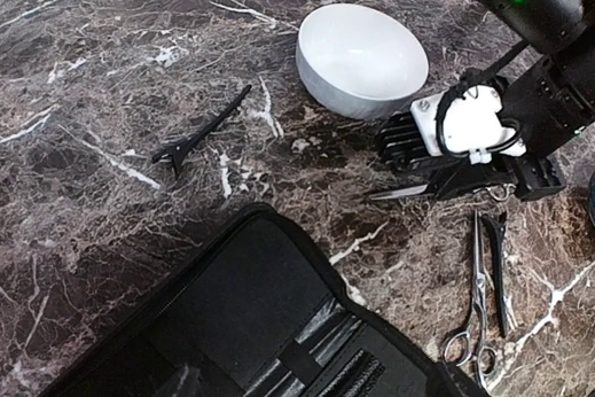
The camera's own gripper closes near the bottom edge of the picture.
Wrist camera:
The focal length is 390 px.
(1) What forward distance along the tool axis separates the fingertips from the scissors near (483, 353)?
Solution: ~0.138 m.
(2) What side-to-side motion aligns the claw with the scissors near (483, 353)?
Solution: Right: 0.142 m.
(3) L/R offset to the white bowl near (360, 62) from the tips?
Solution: Right: 0.045 m.
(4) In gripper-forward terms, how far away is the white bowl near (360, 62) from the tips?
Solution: ~0.316 m.
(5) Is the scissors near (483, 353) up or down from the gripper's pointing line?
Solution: Down.
